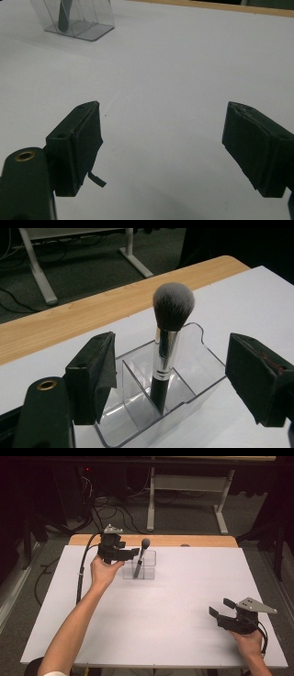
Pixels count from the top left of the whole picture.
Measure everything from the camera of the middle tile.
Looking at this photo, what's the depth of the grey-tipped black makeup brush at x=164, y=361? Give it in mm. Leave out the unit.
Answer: 175
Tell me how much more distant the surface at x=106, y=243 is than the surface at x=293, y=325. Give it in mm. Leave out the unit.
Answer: 1512
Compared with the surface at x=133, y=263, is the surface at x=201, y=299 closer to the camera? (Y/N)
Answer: Y
